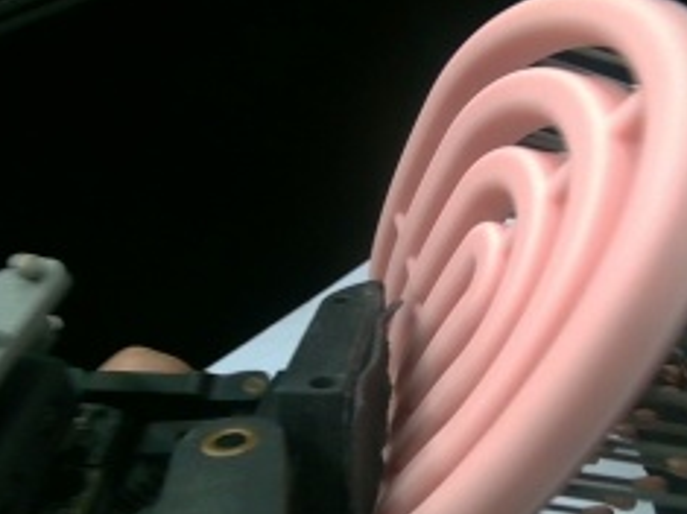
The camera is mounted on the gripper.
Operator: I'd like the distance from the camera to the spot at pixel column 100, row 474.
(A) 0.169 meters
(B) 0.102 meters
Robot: A
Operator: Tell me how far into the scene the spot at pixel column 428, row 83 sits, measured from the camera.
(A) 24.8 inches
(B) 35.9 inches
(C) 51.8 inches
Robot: C
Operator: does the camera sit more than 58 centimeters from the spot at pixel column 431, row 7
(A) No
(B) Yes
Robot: B
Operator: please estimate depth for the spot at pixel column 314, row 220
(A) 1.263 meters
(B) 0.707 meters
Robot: A
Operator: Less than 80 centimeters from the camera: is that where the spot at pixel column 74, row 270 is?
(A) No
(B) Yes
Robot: A
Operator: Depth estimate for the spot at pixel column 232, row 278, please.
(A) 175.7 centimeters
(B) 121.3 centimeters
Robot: B
